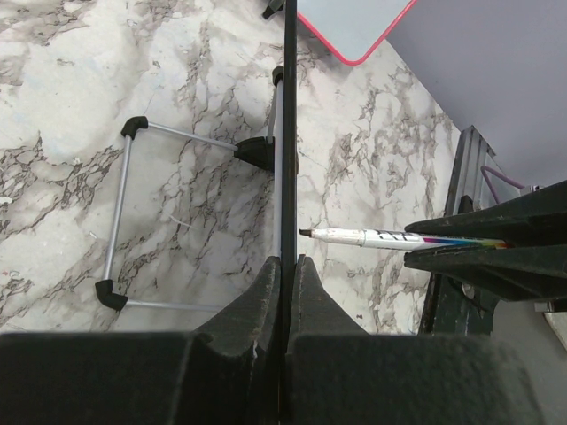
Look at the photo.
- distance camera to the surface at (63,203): 0.280 m
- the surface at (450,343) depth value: 0.032 m
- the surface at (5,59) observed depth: 0.292 m
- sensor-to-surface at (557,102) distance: 0.687 m
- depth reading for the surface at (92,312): 0.266 m
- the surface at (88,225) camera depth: 0.284 m
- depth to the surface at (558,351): 0.666 m
